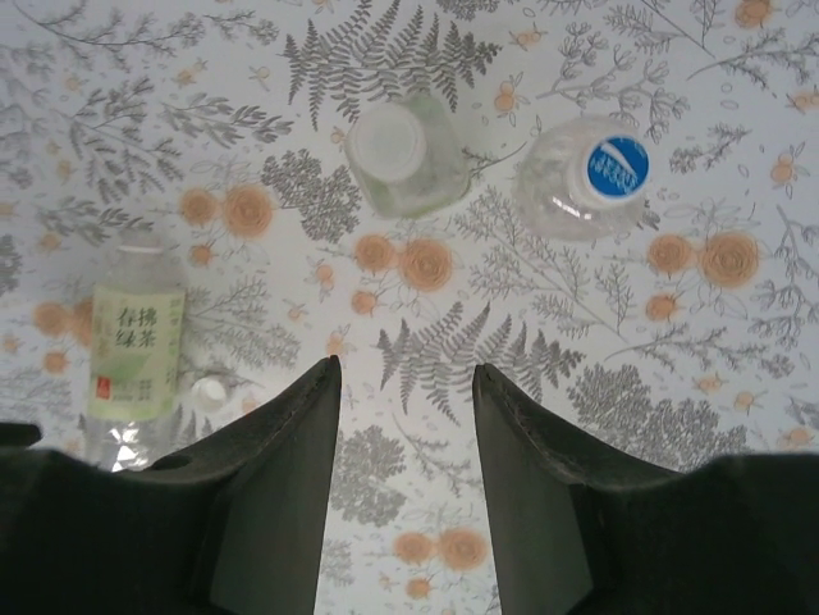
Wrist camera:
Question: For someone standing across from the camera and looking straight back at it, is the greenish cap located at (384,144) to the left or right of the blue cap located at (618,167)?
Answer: Right

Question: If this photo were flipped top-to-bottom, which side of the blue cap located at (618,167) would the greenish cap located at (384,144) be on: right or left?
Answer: Left

